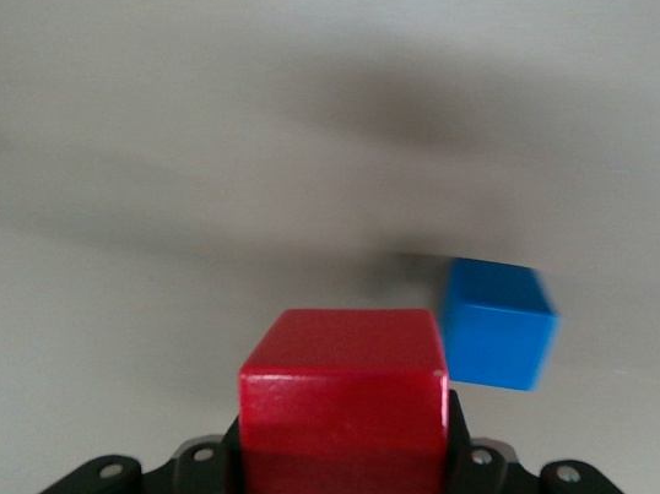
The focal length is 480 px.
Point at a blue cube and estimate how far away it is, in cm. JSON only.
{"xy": [498, 321], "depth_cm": 23.3}
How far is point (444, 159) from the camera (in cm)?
24.9
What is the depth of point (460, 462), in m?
0.112
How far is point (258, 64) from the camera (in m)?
0.235
